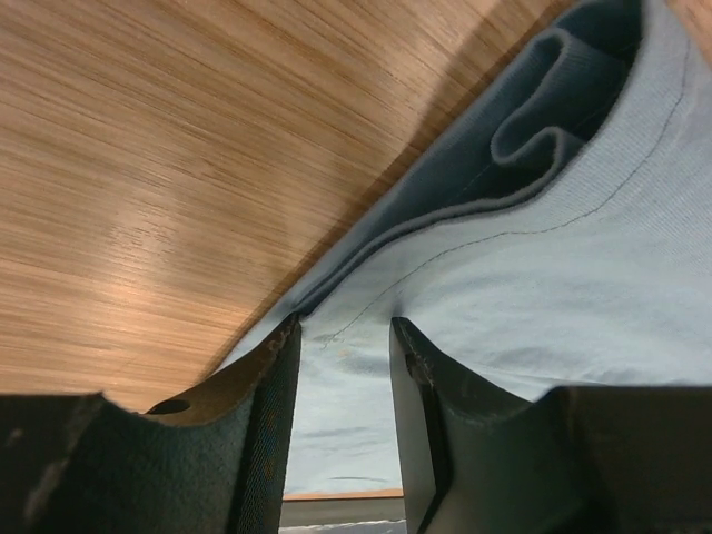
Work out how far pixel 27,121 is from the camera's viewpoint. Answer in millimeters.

I'd estimate 84 mm.

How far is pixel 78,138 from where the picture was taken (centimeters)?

Roughly 9 cm from the viewpoint.

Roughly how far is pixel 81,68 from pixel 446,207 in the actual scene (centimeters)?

It's about 9 cm.

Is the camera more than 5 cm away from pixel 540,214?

yes

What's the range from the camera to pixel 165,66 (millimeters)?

80 mm.

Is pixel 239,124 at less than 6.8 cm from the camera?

no

